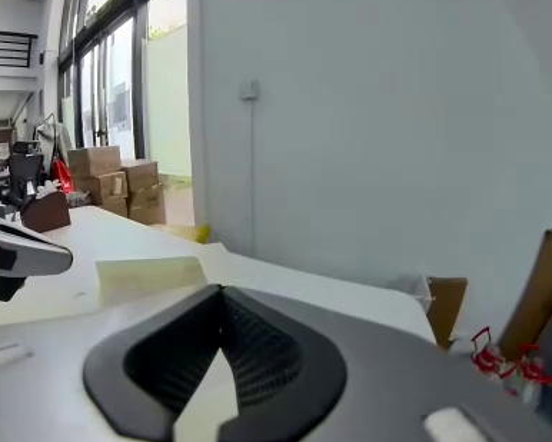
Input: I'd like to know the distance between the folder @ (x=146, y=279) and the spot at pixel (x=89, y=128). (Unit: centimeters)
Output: 290.9
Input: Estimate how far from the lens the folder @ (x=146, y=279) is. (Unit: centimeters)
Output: 32.9
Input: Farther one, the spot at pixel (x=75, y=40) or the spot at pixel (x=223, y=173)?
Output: spot at pixel (x=75, y=40)
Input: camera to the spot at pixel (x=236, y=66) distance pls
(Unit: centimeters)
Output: 83.9
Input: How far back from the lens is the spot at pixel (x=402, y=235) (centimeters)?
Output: 84.8
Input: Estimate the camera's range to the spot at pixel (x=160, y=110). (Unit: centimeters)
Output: 145.2
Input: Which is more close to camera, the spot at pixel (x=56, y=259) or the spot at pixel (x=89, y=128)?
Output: spot at pixel (x=56, y=259)
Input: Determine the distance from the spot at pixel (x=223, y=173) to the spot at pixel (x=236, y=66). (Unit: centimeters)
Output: 53.6
